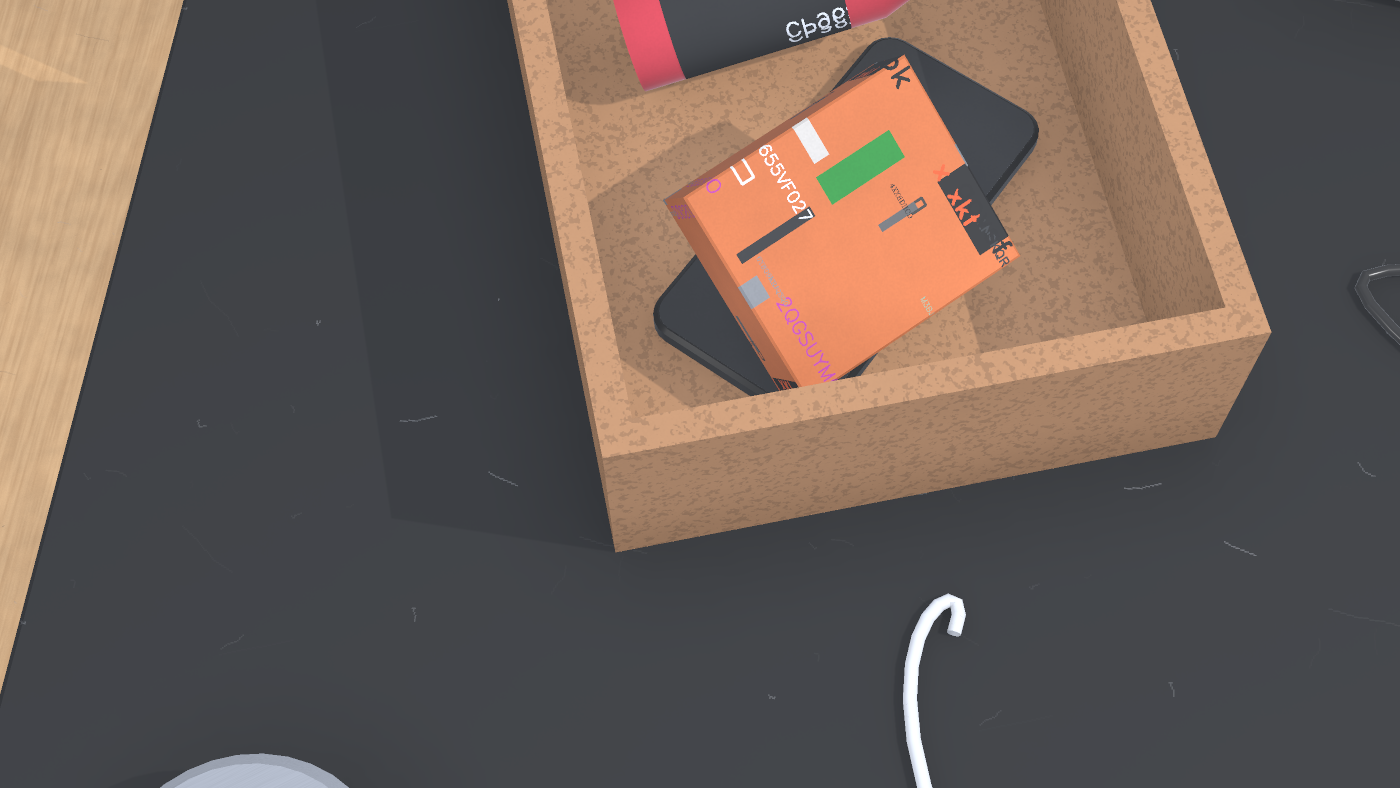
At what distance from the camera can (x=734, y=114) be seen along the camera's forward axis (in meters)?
0.715

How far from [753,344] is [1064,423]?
0.335ft

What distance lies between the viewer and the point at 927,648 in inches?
24.91

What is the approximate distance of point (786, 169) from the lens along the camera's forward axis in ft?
2.051

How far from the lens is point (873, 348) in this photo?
2.086 ft

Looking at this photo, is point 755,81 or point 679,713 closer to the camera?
point 679,713

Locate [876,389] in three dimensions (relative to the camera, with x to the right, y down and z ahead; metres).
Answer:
(0.051, -0.001, 0.589)

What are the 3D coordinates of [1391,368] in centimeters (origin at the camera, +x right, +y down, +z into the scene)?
(23.0, -0.8, 67.3)

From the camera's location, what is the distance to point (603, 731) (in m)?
0.623

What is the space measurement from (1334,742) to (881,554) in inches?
5.88

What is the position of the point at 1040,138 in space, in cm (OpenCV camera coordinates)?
(11.9, -9.0, 71.0)

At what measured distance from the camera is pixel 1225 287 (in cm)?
60.2

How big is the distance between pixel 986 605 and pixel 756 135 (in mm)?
187

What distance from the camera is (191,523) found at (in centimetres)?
65.4

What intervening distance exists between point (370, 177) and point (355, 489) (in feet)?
0.389

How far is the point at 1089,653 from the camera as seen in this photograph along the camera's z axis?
63.2 cm

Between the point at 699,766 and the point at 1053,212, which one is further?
the point at 1053,212

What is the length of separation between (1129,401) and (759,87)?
18.6cm

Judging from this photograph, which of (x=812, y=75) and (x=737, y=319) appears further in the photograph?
(x=812, y=75)

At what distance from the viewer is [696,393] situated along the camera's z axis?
66.8 cm

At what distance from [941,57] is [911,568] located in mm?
195
